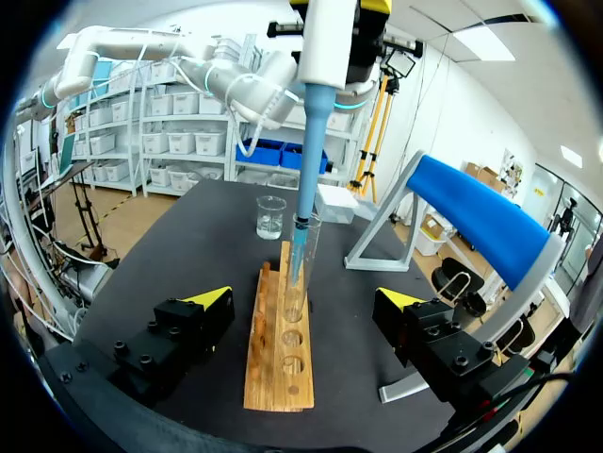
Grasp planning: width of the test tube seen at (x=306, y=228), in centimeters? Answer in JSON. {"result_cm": 1.8}
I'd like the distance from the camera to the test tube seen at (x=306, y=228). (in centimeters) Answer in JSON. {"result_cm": 13.3}
